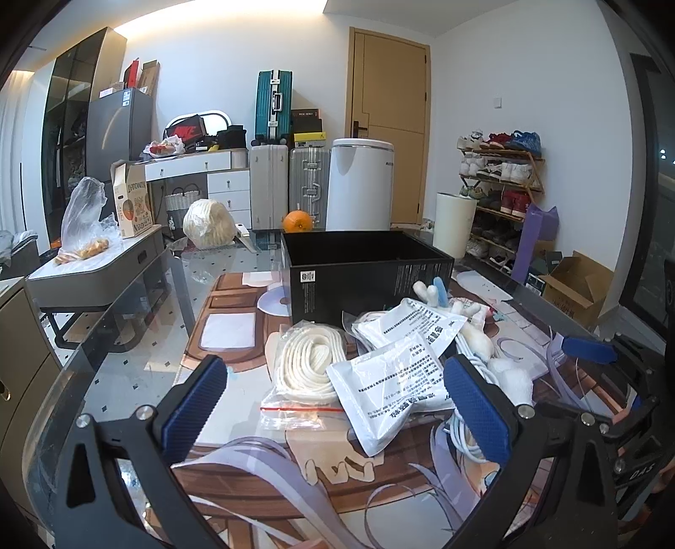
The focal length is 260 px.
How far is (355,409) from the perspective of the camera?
0.155 meters

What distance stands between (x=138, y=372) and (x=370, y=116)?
8.826 ft

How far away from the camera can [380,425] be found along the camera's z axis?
145 millimetres

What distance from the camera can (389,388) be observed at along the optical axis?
0.167 m

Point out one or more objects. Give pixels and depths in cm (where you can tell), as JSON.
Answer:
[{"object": "side cabinet", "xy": [97, 270]}, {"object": "bagged white rope coil", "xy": [308, 363]}, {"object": "open black box", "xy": [363, 270], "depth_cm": 23.9}]

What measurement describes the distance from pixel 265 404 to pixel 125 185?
117.2 centimetres

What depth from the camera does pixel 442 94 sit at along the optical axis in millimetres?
1986

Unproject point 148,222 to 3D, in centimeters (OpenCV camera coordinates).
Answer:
(-92.0, -28.6, 100.5)

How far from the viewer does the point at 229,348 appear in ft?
0.740

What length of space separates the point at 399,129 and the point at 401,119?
4.77 inches

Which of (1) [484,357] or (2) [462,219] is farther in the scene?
(2) [462,219]

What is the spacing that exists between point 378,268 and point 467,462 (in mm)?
184

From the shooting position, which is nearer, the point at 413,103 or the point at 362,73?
the point at 362,73

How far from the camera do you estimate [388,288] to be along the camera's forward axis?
0.838 ft

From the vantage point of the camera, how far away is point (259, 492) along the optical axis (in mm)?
107

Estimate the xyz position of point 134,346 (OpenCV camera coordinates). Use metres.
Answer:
(-0.215, 0.071, 0.208)

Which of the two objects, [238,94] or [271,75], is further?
[238,94]

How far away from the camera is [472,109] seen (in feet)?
5.512
